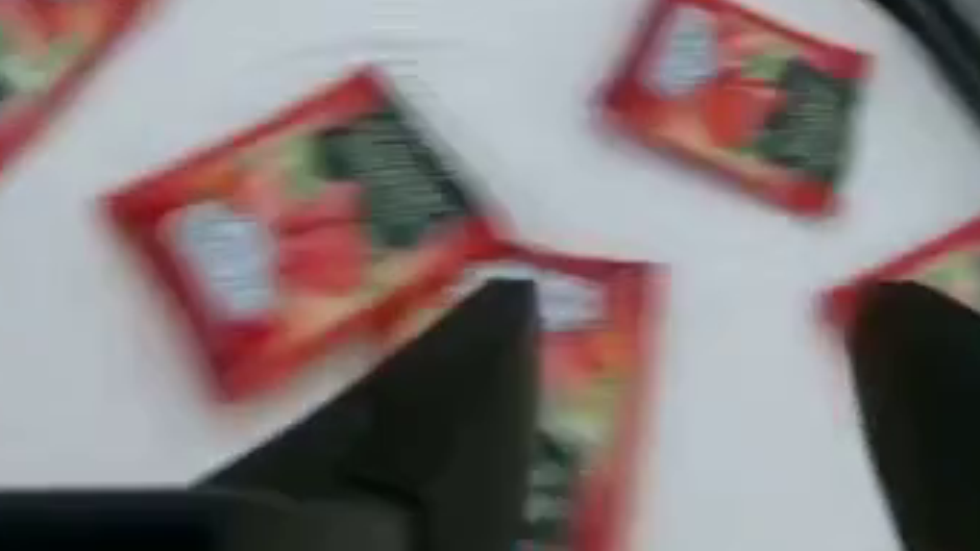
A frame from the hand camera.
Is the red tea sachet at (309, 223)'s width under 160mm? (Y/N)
Y
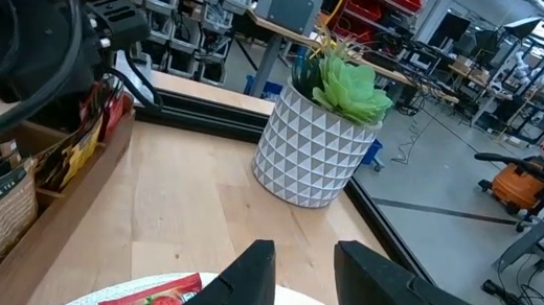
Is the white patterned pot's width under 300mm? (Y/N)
Y
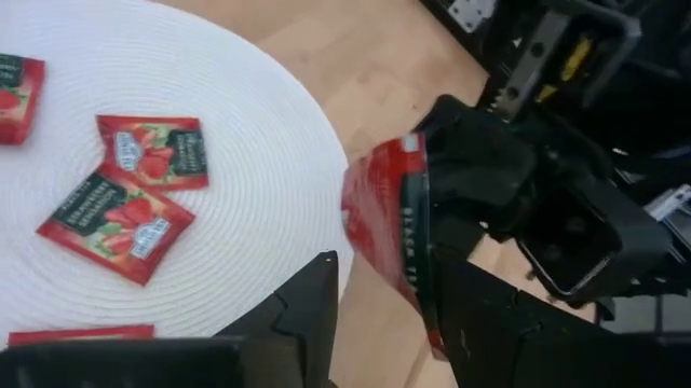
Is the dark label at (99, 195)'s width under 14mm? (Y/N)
N
